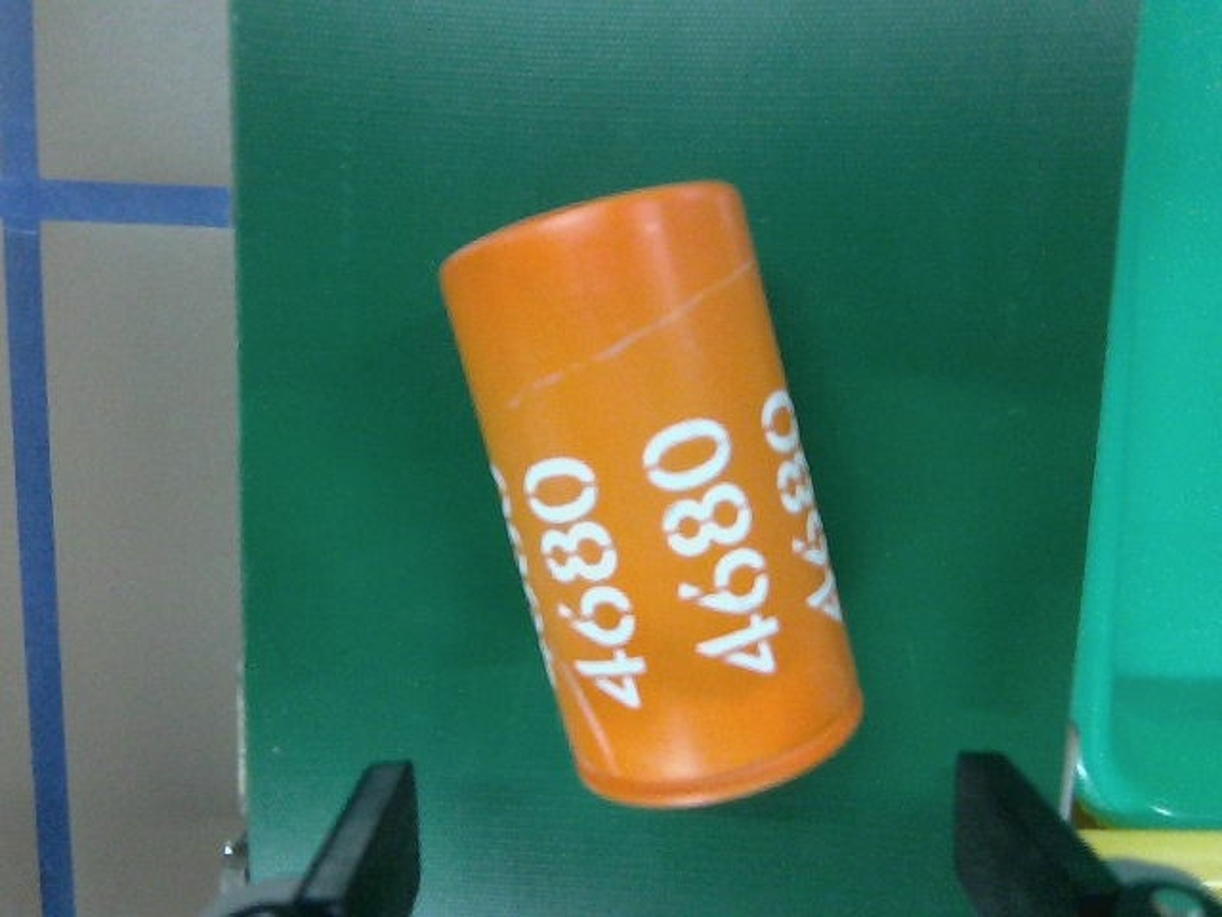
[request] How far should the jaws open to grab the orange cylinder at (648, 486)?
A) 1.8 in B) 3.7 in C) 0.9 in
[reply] A
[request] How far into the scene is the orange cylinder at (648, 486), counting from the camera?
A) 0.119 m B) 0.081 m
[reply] A
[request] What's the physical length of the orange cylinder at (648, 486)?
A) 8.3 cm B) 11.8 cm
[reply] A
